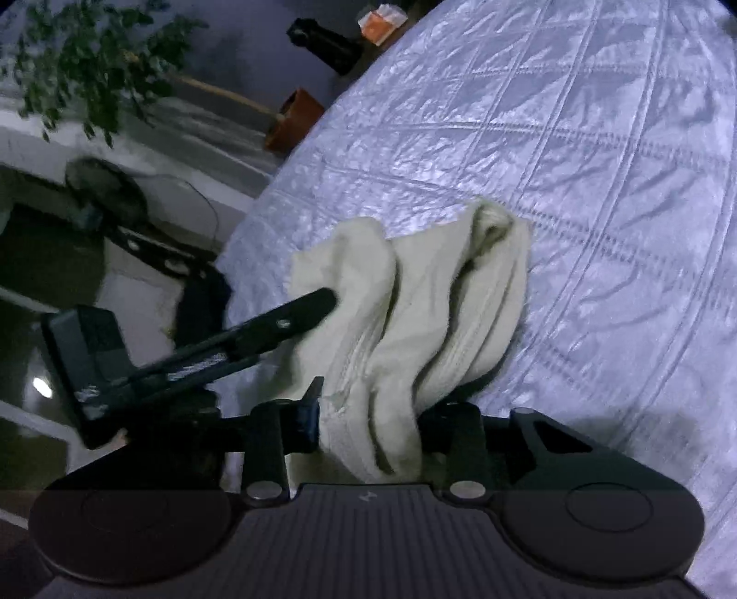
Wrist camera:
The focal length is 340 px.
which of the surface at (345, 138) and the surface at (504, 172) does the camera see from farther away
Answer in a sentence.

The surface at (345, 138) is the more distant one.

What's the spatial distance between the surface at (183, 263) and the surface at (504, 172) (centimeters)? Tell me briefly.

Roughly 154.2 cm.

What's the distance from my viewpoint to the surface at (222, 113) (centimeters)? Answer in a sentence.

It's roughly 121.0 cm from the lens.

please estimate depth for the surface at (191, 73)
(Unit: centimeters) Tell me briefly.

Roughly 106.6 cm.

Between the surface at (483, 218) and the surface at (153, 290), what's closest to the camera? Answer in a sentence.

It looks like the surface at (483, 218) is nearer.

How far away from the viewer does the surface at (183, 263) sit (centimeters)? Answer in a sentence.

It's about 140.0 cm away.

